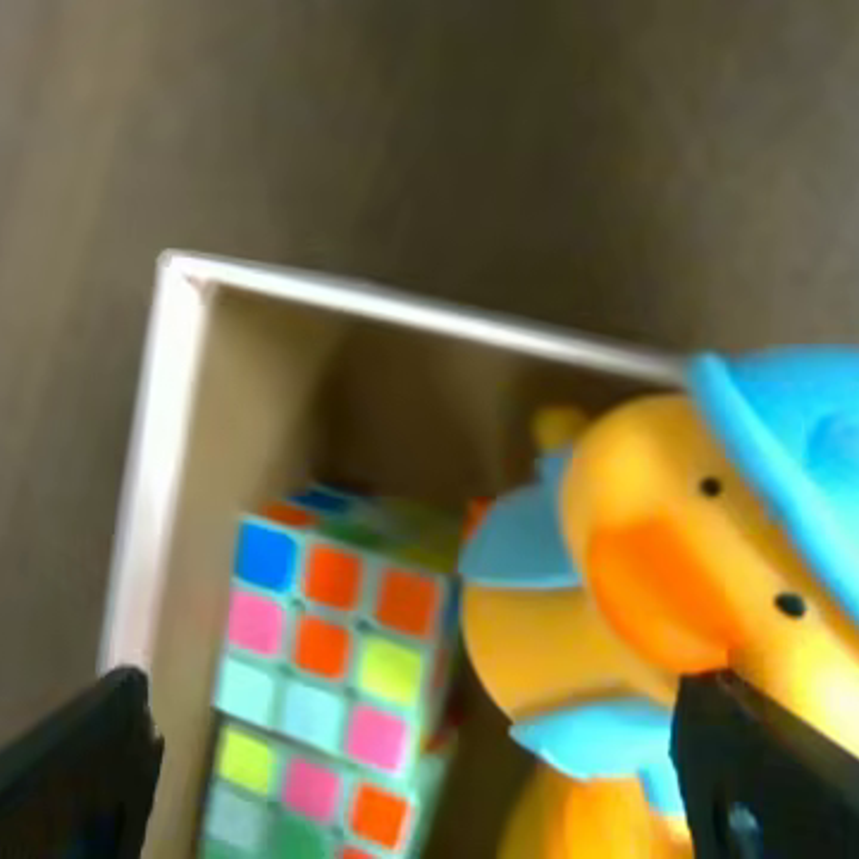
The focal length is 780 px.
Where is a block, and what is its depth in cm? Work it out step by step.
Location: (311, 714)
Endpoints: (279, 704), (345, 726)
Span in the image = √((345 − 279)² + (726 − 704)²) = 70 px
Actual span ≈ 1.8 cm
Distance from the camera = focal length × actual span ÷ span in the image = 780 × 1.8 ÷ 70 = 20.1 cm
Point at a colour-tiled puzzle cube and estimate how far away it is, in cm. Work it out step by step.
Location: (342, 600)
Endpoints: (320, 750), (363, 500)
Span in the image = √((363 − 320)² + (750 − 500)²) = 254 px
Actual span ≈ 6.7 cm
Distance from the camera = focal length × actual span ÷ span in the image = 780 × 6.7 ÷ 254 = 20.6 cm
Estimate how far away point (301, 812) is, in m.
0.204
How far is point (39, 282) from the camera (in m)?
0.280
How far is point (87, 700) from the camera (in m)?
0.082
